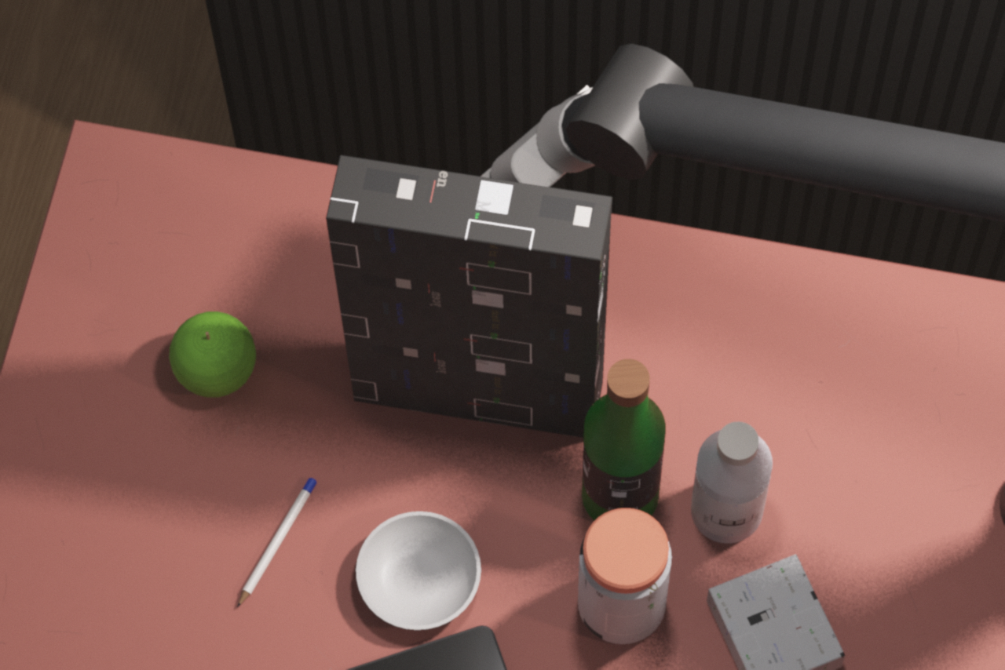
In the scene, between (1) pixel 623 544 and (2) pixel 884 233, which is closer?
(1) pixel 623 544

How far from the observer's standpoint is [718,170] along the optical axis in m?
2.96

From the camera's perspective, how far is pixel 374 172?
6.535ft

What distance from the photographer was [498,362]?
2157mm

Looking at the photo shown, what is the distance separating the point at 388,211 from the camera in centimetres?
198.0

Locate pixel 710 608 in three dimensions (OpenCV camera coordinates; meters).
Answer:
(0.158, 0.209, 2.205)

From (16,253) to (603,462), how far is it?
137.8cm

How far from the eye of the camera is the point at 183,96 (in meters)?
3.40

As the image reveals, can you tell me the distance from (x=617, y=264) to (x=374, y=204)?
0.39 m

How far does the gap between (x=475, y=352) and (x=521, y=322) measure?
0.08 m

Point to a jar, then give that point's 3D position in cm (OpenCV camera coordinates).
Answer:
(623, 576), at (8.7, 17.4, 208.1)

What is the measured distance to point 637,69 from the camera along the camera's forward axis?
199.7 cm

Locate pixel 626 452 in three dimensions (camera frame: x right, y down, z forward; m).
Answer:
(0.090, 0.085, 2.096)

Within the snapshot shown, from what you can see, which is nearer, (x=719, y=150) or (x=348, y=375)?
(x=719, y=150)

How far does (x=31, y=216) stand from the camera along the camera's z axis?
131.63 inches

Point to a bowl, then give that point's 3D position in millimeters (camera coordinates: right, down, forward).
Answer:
[418,570], at (-64, 181, 2218)

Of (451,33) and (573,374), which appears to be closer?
(573,374)

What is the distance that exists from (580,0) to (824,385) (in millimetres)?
583

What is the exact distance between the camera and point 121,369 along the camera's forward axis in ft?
7.52
